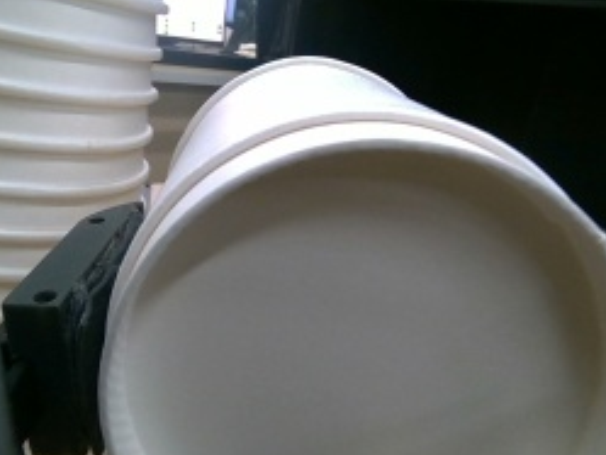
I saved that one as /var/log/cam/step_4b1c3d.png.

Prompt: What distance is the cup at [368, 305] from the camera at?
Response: 3.0 in.

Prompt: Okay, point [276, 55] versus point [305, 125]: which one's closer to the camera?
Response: Point [305, 125].

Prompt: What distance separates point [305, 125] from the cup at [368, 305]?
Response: 1.1 in.

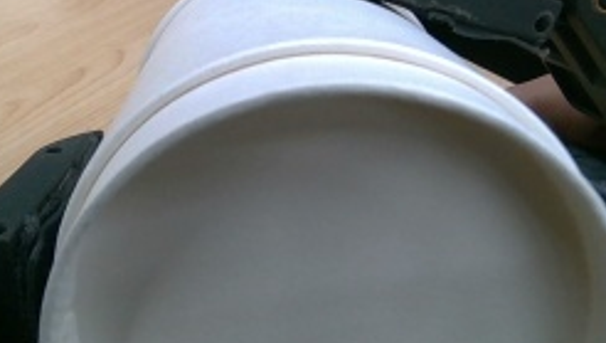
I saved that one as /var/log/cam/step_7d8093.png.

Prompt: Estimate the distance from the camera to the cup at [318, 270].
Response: 2.9 in.

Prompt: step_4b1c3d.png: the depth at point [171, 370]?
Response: 3.0 in.

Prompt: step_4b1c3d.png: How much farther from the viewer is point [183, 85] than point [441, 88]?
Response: 18.9 in.

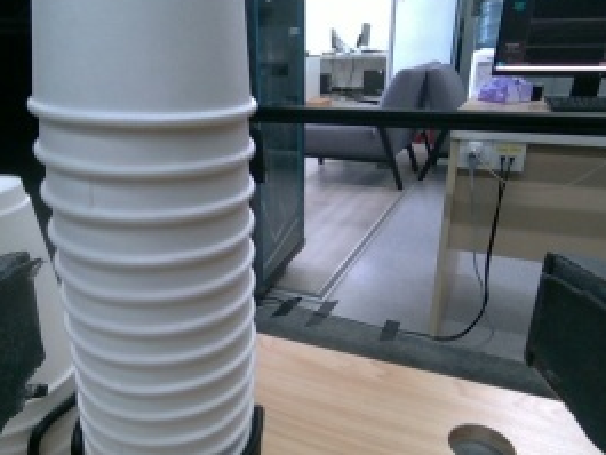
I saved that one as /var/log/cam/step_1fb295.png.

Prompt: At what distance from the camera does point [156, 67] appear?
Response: 6.2 in.

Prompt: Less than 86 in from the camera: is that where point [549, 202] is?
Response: Yes.

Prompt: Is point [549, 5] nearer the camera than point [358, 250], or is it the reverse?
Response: Point [549, 5].

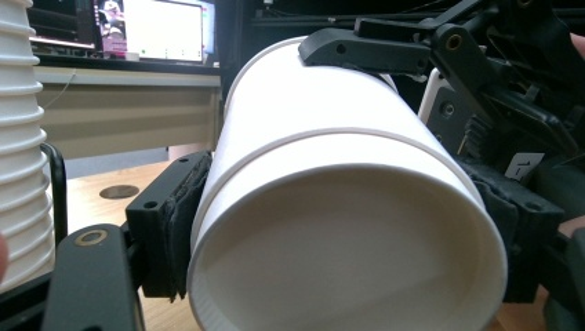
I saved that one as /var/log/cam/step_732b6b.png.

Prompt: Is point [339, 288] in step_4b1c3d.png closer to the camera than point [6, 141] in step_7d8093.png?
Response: Yes.

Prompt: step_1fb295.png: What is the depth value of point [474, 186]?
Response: 60.4 in.

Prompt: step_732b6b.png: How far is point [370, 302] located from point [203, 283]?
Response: 1.8 in.

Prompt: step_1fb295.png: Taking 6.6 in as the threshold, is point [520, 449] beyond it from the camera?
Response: Yes.

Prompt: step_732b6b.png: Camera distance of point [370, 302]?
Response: 3.2 in.

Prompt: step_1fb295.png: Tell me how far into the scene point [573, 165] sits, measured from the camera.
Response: 56.6 in.

